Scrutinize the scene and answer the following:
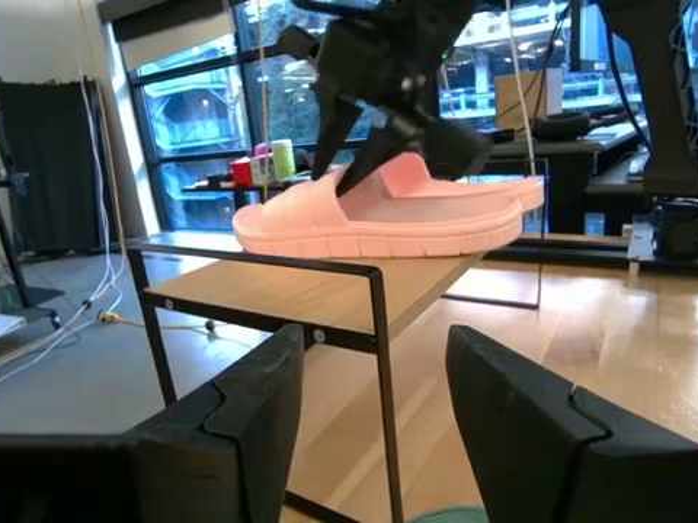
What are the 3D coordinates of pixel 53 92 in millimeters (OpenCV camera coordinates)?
(-2576, -1473, 3995)

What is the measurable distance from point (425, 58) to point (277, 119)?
11.457 ft

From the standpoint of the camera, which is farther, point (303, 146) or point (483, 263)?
point (303, 146)

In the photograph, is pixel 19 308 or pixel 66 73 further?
pixel 66 73

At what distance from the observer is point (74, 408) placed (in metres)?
1.92

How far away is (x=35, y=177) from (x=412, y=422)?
4.80 metres

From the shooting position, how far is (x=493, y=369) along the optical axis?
0.08m

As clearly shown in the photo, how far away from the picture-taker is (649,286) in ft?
2.05

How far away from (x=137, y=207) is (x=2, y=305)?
5.511 ft

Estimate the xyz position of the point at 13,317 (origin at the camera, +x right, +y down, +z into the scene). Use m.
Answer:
(-1.911, 0.319, 2.598)

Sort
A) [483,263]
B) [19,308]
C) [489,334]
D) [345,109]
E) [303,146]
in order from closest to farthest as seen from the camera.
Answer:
1. [345,109]
2. [489,334]
3. [483,263]
4. [19,308]
5. [303,146]

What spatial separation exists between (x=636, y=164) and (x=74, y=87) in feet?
14.49

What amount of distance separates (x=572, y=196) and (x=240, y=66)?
3303 millimetres

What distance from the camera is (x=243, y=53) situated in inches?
144.20

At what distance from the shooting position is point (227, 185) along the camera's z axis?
8.927ft

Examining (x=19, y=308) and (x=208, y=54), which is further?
(x=208, y=54)

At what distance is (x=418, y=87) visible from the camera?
1.099 feet

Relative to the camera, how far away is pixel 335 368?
51.1cm

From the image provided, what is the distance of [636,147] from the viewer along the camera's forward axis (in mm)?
1192

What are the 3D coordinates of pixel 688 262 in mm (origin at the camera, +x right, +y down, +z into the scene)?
(459, 1, 644)

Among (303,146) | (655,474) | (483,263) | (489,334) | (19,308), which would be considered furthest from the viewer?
(303,146)

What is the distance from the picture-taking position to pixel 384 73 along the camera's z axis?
307 mm

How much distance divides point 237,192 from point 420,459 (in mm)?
2781
